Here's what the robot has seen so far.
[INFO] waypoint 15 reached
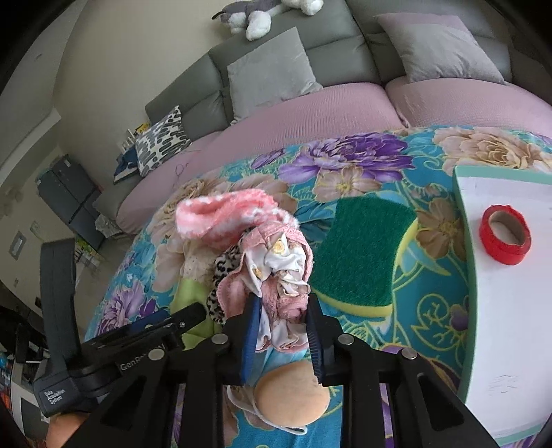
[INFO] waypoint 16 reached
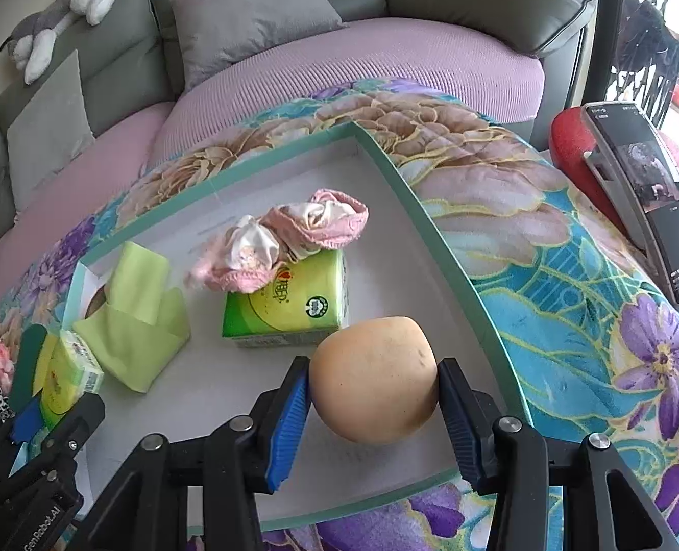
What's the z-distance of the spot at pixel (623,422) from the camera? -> I'd estimate 0.087 m.
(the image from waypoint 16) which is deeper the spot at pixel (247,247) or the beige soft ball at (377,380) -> The spot at pixel (247,247), by depth.
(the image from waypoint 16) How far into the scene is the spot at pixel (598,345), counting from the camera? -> Its depth is about 0.109 m.
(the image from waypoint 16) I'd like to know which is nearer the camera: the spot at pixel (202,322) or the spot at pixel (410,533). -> The spot at pixel (410,533) is in front.
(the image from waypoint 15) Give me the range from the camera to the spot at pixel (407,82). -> The camera is 0.435 m from the spot at pixel (407,82).
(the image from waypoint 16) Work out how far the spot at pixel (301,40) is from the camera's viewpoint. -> Maybe 0.563 m.
